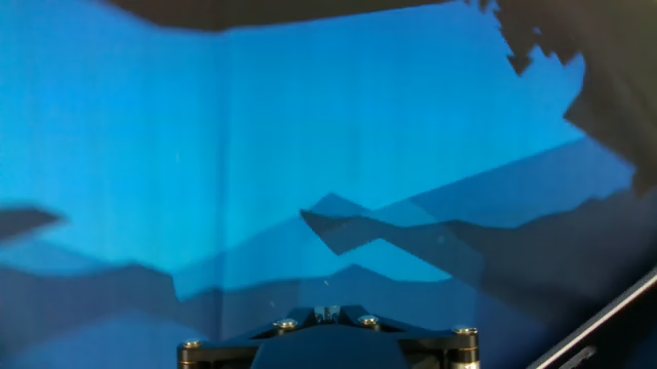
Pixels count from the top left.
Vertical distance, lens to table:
14.7 inches
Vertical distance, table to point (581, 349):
1.7 inches
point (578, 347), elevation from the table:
1.6 inches
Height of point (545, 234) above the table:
0.0 inches
